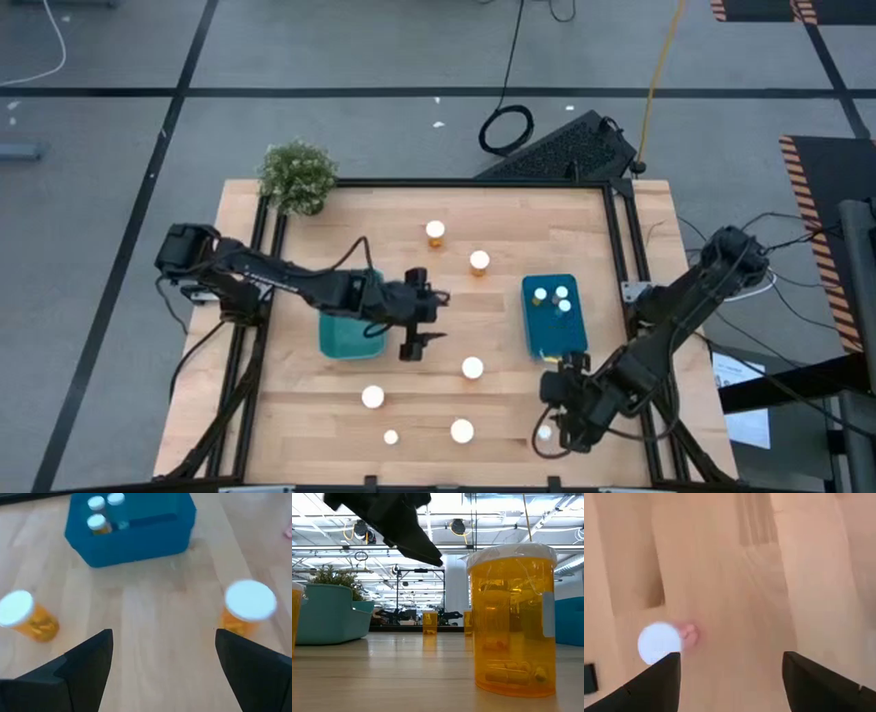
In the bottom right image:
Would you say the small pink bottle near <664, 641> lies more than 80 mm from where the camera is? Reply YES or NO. YES
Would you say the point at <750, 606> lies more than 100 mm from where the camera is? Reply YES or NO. YES
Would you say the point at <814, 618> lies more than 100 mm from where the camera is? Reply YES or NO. YES
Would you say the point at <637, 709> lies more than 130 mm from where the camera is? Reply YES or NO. NO
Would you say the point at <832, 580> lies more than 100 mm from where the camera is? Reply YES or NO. YES
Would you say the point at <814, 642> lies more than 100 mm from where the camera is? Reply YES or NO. YES
